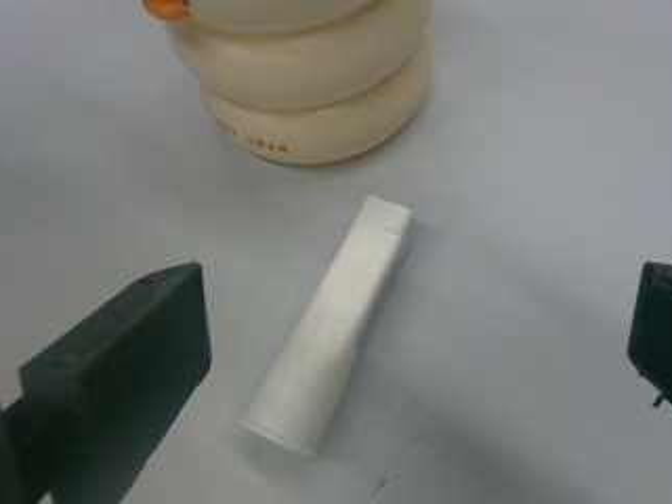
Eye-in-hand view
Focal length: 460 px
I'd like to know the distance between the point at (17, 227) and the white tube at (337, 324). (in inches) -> 6.3 inches
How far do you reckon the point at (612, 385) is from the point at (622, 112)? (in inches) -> 4.7 inches
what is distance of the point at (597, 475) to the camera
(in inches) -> 5.1 inches
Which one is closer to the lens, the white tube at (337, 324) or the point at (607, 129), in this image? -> the white tube at (337, 324)
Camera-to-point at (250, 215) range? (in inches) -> 7.7 inches
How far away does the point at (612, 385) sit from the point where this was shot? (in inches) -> 5.5 inches
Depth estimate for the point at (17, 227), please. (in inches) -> 8.4 inches
